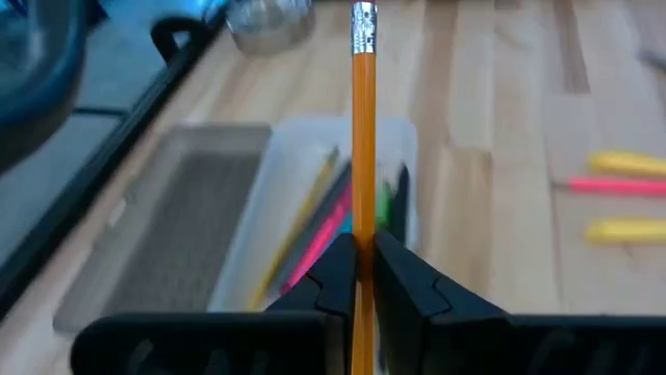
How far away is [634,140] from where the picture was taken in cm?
28.6

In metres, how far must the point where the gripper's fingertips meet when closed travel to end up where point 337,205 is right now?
0.18

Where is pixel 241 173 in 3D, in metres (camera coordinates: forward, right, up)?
(0.348, -0.097, 0.018)

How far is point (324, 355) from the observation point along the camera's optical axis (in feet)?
0.12

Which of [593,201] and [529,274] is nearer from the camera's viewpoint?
[529,274]

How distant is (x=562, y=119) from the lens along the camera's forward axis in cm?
31.3

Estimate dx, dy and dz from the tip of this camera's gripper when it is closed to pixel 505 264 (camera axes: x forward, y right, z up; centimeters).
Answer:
(13.9, 11.6, -3.5)

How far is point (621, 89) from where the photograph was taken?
12.62 inches

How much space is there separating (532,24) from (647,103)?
0.531 feet

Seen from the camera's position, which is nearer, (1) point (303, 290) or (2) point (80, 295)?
(1) point (303, 290)

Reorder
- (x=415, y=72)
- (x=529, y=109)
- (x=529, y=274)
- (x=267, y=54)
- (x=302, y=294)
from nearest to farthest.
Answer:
1. (x=302, y=294)
2. (x=529, y=274)
3. (x=529, y=109)
4. (x=415, y=72)
5. (x=267, y=54)

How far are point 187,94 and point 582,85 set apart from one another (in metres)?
0.46

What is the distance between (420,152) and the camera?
322 millimetres

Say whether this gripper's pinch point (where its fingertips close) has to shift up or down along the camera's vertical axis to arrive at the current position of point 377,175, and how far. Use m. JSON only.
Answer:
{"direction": "up", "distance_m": 0.033}

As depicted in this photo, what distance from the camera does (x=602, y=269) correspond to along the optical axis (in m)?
0.23

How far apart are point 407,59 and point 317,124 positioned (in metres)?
0.17

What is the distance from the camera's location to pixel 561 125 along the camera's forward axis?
12.17 inches

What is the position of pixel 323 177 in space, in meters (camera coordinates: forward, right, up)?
(0.313, -0.012, 0.012)

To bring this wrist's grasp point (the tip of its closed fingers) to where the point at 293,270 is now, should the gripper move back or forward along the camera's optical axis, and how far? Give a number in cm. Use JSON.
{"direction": "forward", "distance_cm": 15.0}

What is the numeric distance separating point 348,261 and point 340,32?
454 millimetres

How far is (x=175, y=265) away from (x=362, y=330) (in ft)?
0.83

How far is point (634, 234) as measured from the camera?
0.24m

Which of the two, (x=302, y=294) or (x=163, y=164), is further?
(x=163, y=164)

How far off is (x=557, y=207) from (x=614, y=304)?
7.7 centimetres

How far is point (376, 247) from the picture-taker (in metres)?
0.09

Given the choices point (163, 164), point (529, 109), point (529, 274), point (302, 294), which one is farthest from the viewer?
point (163, 164)

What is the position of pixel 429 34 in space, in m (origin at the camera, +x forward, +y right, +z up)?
(0.428, 0.120, 0.199)
